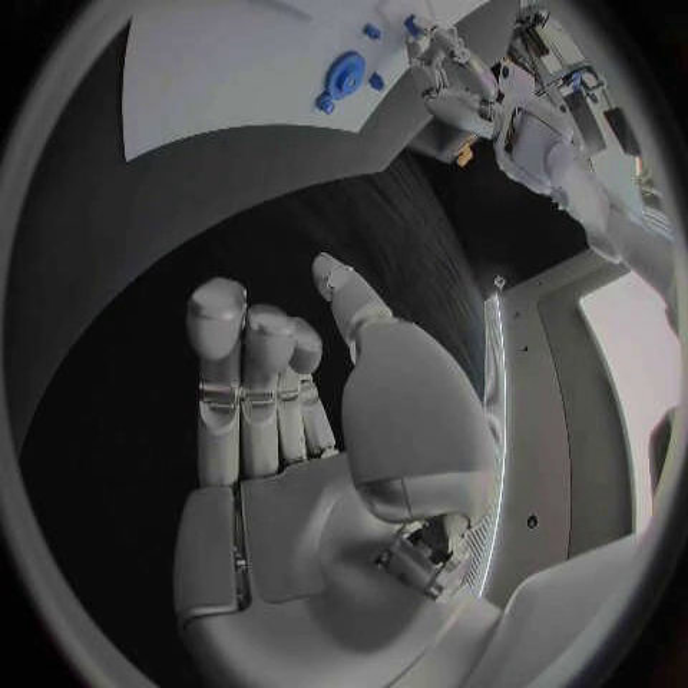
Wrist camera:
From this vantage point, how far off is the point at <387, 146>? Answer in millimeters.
464
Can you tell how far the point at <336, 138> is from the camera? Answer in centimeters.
28.1
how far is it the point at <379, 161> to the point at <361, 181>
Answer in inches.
33.2
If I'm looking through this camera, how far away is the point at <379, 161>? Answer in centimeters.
53.4
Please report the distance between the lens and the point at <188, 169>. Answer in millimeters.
131
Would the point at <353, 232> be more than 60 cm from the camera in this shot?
yep
